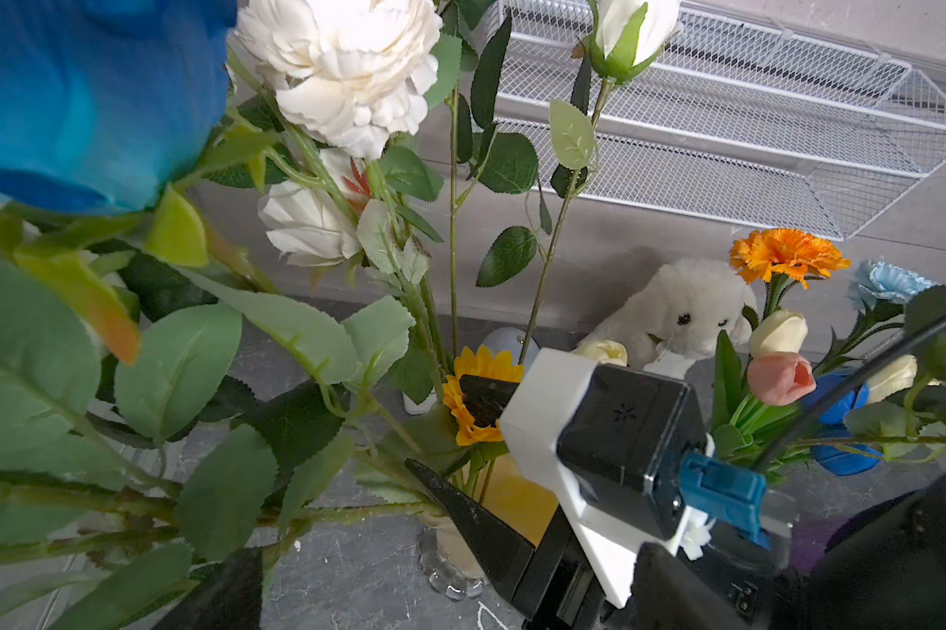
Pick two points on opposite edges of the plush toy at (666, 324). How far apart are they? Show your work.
True size ~ 10.7 cm
Edge pixels: (637, 292), (699, 361)
Size in the image = sqrt((699 - 637)**2 + (361 - 292)**2) = 93 px
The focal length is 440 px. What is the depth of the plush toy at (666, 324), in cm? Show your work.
Depth = focal length * true size / size in the image = 440 * 10.7 / 93 = 50.6 cm
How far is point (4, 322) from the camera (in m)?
0.091
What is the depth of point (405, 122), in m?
0.183
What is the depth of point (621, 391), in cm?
12.5
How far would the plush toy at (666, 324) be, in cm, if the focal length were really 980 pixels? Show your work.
Depth = focal length * true size / size in the image = 980 * 10.7 / 93 = 112.8 cm
